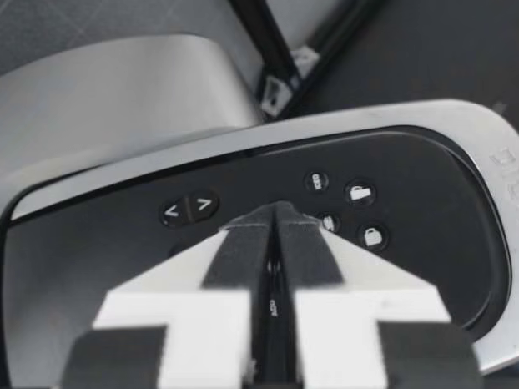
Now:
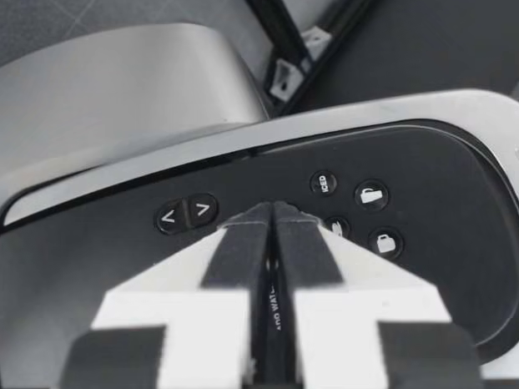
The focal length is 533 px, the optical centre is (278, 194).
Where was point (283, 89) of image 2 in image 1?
[272, 105]
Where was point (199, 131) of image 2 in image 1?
[199, 134]
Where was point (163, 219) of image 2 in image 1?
[167, 212]
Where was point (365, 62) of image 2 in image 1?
[351, 80]
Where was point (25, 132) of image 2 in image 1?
[33, 132]
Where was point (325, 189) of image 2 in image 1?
[318, 187]
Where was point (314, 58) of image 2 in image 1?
[303, 75]
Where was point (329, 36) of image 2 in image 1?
[317, 56]
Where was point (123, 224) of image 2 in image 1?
[127, 217]
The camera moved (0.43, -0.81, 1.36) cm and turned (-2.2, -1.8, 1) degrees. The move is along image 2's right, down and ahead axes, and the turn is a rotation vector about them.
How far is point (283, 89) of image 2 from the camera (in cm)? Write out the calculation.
Same point in image 1: (272, 105)
Lens distortion: small
Without the rotation = (272, 105) rotated by (2.2, 1.8, -1) degrees = (287, 84)
Shift in y = 84 − 89 = -5 px, too small to triangulate
Depth ≈ 50.2 cm
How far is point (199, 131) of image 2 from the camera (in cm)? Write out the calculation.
Same point in image 1: (199, 134)
Lens distortion: small
Without the rotation = (199, 134) rotated by (2.2, 1.8, -1) degrees = (214, 115)
Shift in y = 115 − 131 = -16 px
Pixels from centre = 115 − 194 = -79 px
Depth = (focal length × move down − pixels from centre × move ahead) ÷ shift = (533 × (-0.81) − (-79) × 1.36) ÷ (-16) = (-431.73 − (-107.44)) ÷ (-16) = -324.29 ÷ (-16) = 20.3 cm
